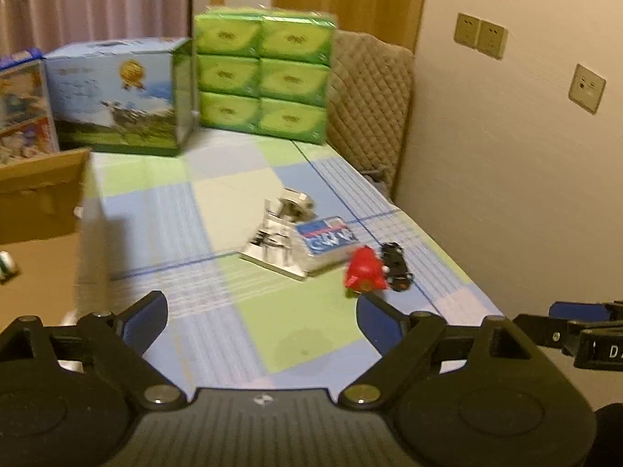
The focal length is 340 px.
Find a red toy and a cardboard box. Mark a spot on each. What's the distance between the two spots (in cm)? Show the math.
Red toy: at (363, 277), depth ≈ 36.9 cm
Cardboard box: at (23, 209), depth ≈ 38.0 cm
Offset across the image ≈ 44.4 cm
Depth offset = 38.0 - 36.9 = 1.1 cm
Total distance = √(offset across the image² + depth offset²) = √(44.4² + 1.1²) = 44.4 cm
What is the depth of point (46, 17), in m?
1.040
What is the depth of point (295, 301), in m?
0.383
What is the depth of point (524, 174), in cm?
68.3
